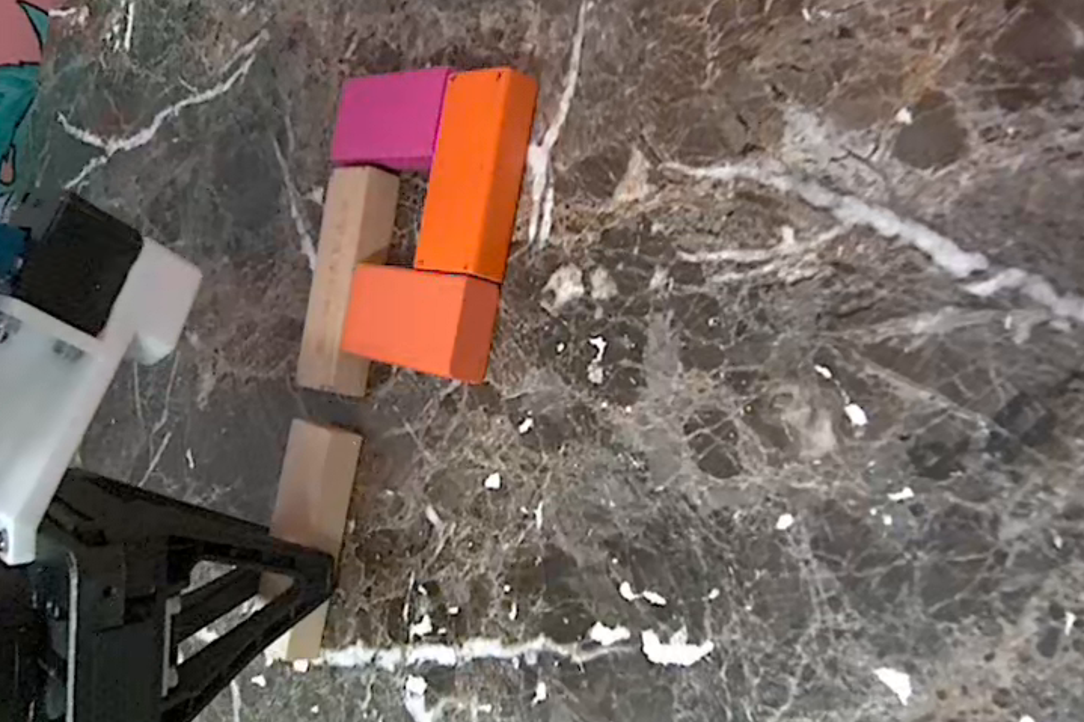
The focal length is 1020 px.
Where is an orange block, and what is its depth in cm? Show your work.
Position in the image: (487, 109)
Edge pixels: (457, 273), (495, 70)
Apparent size = sqrt((495 - 457)^2 + (273 - 70)^2) = 207 px
Real size ≈ 6.0 cm
Depth = focal length * real size / apparent size = 1020 * 6.0 / 207 = 29.6 cm
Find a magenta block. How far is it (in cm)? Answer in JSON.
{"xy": [386, 127], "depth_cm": 35.0}
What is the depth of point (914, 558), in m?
0.218
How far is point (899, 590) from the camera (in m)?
0.219
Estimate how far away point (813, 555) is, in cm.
23.3
